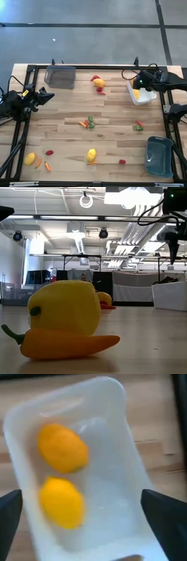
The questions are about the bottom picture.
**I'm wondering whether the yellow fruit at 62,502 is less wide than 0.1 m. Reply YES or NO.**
YES

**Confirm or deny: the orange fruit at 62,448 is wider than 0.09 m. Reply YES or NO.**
NO

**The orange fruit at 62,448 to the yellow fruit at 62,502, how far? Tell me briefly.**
About 0.065 m.

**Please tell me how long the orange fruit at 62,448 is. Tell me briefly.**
About 0.076 m.

